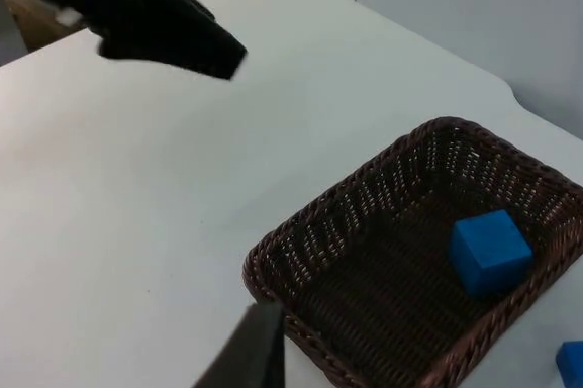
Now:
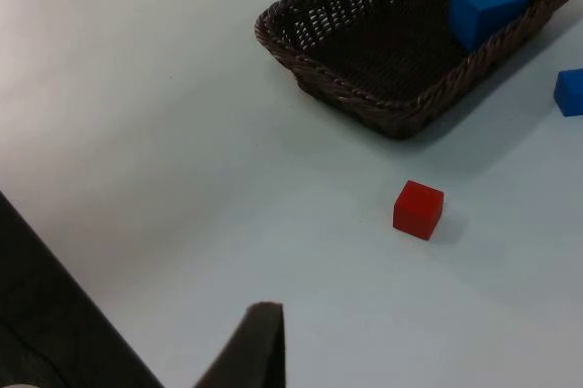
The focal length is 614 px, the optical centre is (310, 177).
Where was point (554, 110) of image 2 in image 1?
[555, 380]
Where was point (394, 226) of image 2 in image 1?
out of view
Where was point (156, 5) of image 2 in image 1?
[138, 187]
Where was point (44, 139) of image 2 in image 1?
[1, 372]
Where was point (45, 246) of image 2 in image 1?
out of view
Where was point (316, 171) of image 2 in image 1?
out of view
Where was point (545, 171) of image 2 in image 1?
out of view
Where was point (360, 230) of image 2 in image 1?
out of view
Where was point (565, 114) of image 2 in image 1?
[567, 387]
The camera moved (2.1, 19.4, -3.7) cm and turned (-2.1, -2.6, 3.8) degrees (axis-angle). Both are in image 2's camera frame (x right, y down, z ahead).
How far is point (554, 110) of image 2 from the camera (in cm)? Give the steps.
Match in image 1: (555, 380)
Lens distortion: small
Without the rotation = (555, 380) rotated by (2.1, 2.6, -3.8) degrees = (597, 341)
Shift in y = 341 - 110 = 231 px
Pixels from centre = 341 - 177 = 164 px
Depth = (focal length * move down - pixels from centre * move ahead) / shift = (614 * 19.4 - 164 * (-3.7)) / 231 = (11911.6 - (-606.8)) / 231 = 12518.4 / 231 = 54.2 cm
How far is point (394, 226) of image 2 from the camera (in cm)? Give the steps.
Match in image 1: out of view, so can't triangulate
Depth ~ 47.5 cm
